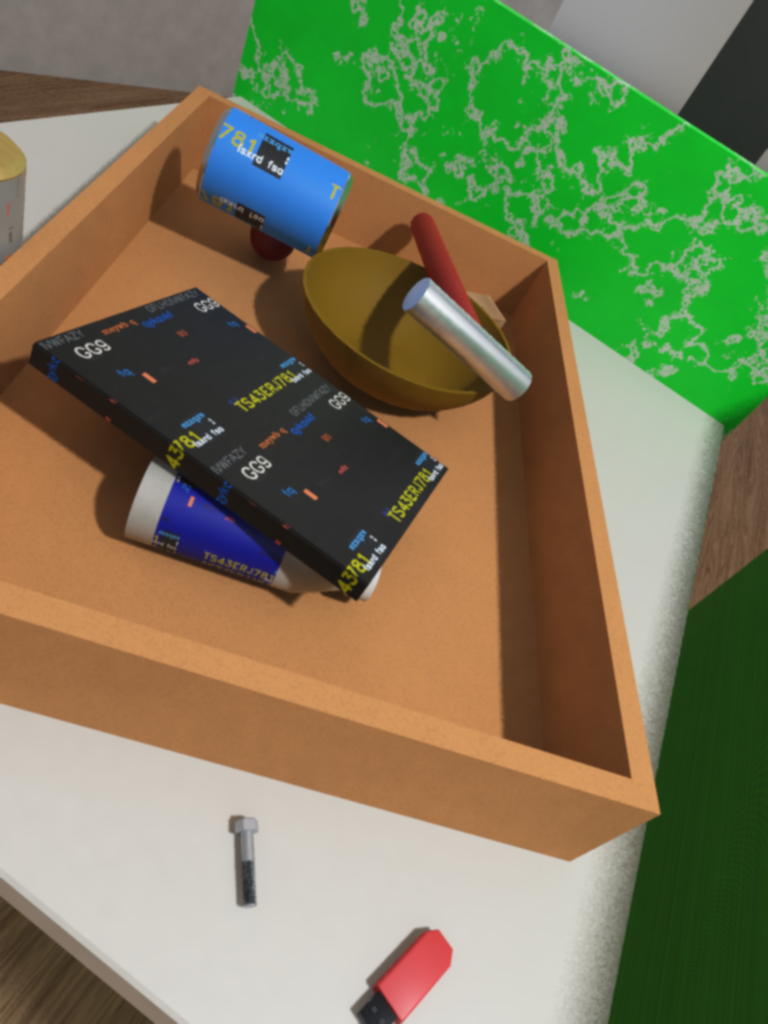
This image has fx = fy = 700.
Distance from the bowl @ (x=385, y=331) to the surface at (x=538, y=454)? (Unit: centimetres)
18.5 cm

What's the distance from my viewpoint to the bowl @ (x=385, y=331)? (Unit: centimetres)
64.6 cm

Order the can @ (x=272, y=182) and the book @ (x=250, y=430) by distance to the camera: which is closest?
the book

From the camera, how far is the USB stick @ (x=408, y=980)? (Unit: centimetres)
30.3 cm

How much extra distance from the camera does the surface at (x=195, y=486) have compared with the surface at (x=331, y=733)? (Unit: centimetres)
7.1 cm

